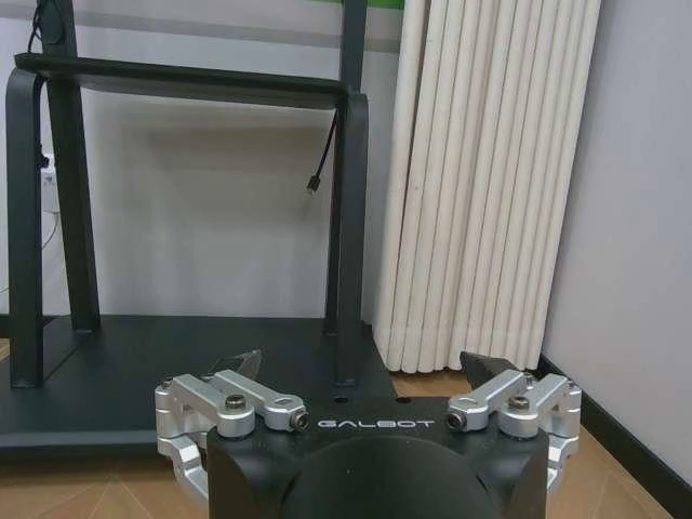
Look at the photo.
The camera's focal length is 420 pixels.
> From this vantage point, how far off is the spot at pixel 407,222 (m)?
0.846 meters
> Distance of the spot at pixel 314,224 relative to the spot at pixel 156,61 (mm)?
470 millimeters
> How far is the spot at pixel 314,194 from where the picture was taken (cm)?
96.1 centimeters
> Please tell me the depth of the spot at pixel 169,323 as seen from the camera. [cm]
92.9 centimeters
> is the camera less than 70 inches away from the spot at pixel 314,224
yes
